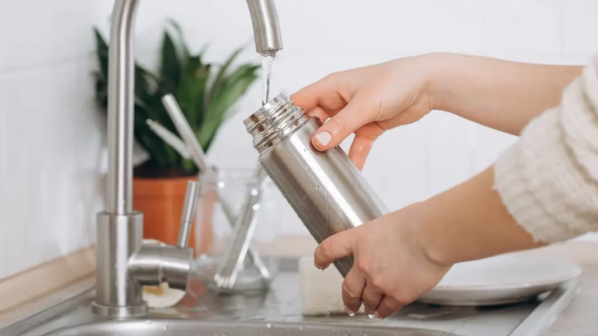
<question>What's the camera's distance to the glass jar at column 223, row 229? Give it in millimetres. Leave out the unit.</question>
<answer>1562</answer>
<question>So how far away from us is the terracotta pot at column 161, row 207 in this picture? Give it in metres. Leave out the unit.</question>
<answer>1.610</answer>
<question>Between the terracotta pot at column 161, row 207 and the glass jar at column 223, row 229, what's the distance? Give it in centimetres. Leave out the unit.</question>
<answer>9.7</answer>
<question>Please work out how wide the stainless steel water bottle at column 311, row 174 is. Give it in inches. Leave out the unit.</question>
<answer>2.6</answer>
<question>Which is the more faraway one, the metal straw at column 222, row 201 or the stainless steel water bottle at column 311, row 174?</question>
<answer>metal straw</answer>
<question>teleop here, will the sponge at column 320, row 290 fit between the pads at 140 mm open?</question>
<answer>yes</answer>
